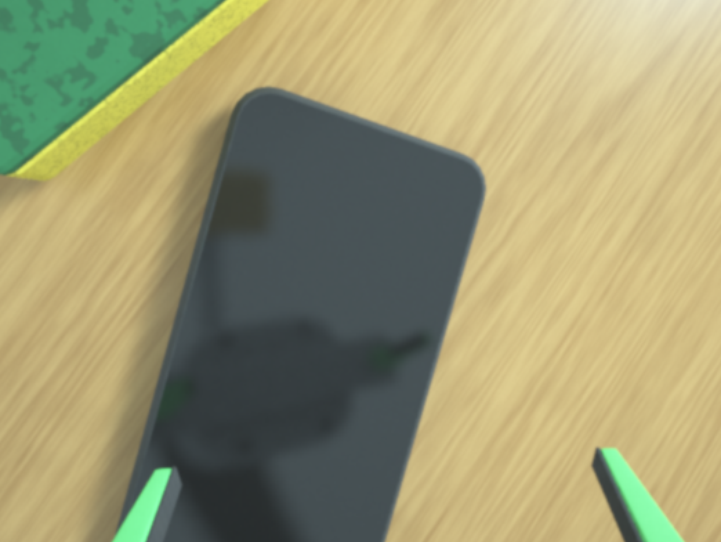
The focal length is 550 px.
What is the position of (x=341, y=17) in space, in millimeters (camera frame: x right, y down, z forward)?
(-5, -66, 141)

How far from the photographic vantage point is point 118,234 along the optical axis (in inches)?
5.33

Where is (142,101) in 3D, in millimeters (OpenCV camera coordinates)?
(-51, -39, 130)

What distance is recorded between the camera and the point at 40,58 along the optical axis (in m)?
0.101

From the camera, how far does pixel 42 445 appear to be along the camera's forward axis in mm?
137

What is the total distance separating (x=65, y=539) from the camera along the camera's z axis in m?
0.141

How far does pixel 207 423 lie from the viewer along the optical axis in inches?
5.41

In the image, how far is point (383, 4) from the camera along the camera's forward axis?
0.143 m

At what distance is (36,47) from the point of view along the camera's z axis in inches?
3.95

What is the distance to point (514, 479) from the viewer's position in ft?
0.557

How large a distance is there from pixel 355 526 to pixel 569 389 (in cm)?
7.7

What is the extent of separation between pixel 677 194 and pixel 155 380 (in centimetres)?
16.5

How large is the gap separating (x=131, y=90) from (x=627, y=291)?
151 mm
